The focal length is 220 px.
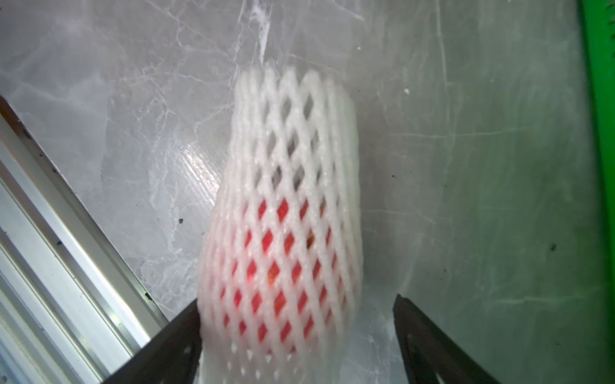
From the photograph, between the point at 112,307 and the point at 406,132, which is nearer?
the point at 406,132

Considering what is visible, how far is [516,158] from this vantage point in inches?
4.82

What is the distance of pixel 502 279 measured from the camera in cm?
12.6

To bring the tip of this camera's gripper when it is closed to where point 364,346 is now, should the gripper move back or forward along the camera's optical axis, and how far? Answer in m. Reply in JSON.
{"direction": "forward", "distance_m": 0.038}

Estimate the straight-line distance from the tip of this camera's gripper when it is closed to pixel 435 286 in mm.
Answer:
87

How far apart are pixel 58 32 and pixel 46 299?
16.7 centimetres

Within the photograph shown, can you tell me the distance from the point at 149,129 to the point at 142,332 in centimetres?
12.7

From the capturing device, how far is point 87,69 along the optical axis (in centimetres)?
13.7

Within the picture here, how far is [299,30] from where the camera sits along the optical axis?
0.127 meters

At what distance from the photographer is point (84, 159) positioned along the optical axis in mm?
140

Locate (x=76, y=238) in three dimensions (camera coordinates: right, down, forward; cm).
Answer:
(-15.3, 3.2, 14.7)

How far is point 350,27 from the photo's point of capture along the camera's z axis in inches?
4.91

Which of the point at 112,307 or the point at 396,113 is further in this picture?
the point at 112,307

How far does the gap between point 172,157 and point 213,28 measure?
77 mm

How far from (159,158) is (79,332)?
5.06 inches

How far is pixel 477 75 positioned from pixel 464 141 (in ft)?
0.114

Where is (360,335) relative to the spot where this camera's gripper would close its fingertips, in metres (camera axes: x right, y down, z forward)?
(0.036, 0.035, 0.038)

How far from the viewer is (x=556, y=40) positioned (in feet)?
0.387

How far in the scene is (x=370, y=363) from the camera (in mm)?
134

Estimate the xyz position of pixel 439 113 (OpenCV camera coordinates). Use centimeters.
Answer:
(8.0, -4.0, 12.4)

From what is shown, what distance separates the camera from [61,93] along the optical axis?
13.9cm

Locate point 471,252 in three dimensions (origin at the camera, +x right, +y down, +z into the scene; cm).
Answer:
(10.0, 3.6, 12.7)

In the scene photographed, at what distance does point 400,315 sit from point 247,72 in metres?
0.142

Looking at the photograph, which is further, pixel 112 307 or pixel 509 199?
pixel 112 307

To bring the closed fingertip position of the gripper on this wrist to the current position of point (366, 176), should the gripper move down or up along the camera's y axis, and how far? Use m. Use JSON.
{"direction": "up", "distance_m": 0.057}
